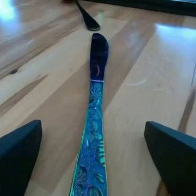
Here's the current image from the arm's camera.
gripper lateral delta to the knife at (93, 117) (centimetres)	right by 0.3
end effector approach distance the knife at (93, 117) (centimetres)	0.7
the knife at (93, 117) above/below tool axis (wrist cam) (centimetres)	up by 0.6
